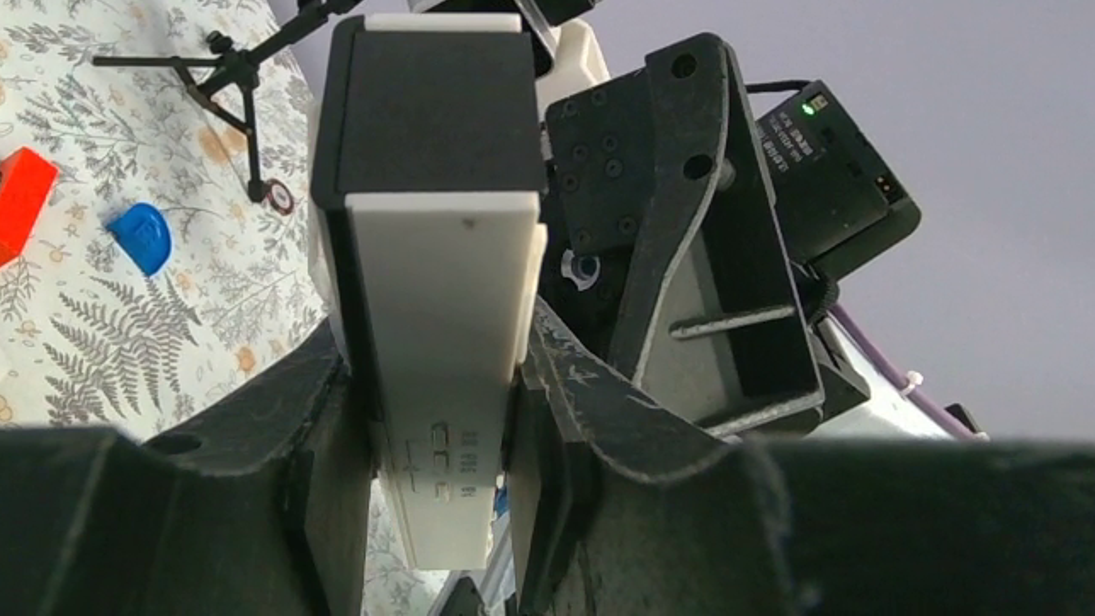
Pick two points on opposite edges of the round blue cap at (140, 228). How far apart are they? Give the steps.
Actual span: about 4.6 cm
Endpoints: (126, 211), (167, 261)
Span in pixels = sqrt((167 - 126)^2 + (261 - 211)^2) = 65 px
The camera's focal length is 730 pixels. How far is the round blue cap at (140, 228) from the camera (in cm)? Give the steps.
Depth = focal length * actual span / span in pixels = 730 * 4.6 / 65 = 51.7 cm
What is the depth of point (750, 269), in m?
0.191
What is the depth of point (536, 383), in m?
0.095
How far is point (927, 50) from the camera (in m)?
0.737
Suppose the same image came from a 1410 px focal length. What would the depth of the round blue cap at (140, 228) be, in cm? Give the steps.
Depth = focal length * actual span / span in pixels = 1410 * 4.6 / 65 = 99.8 cm
